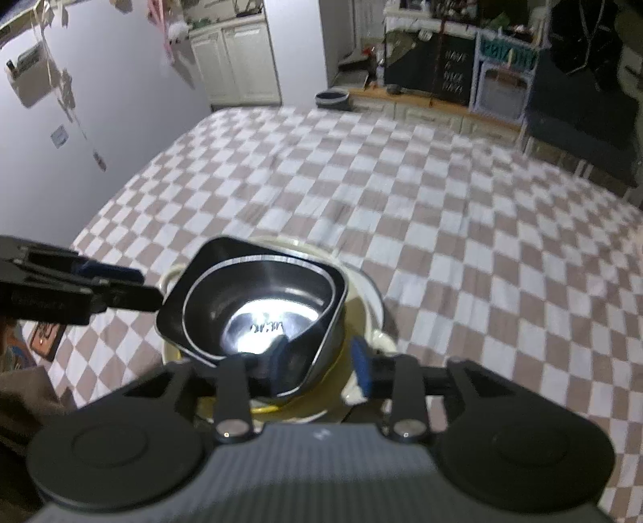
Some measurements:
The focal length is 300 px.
z offset pixel (405, 332) from pixel (235, 320):
5cm.
range to pixel (224, 76):
216cm.
range to pixel (409, 398):
6cm.
